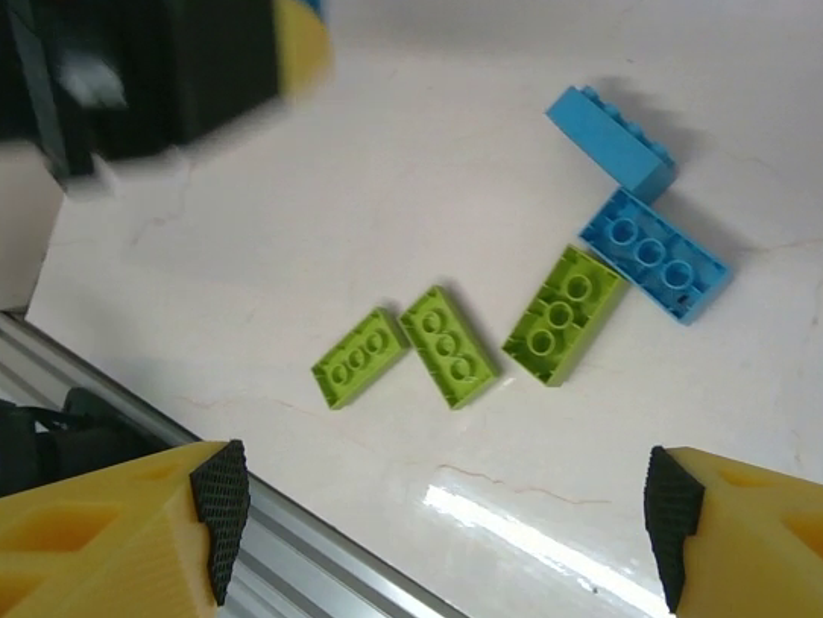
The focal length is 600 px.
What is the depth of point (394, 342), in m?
0.351
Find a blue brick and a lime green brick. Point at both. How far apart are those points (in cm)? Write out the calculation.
Blue brick: at (662, 260), depth ≈ 27.1 cm
Lime green brick: at (375, 343), depth ≈ 36.2 cm
Gap in the image plane ≈ 14.9 cm
Depth gap = 36.2 − 27.1 = 9.1 cm
Straight-line distance = √(gap in the image plane² + depth gap²) = √(14.9² + 9.1²) = 17.5 cm
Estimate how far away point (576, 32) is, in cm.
33.6
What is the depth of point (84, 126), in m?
0.153
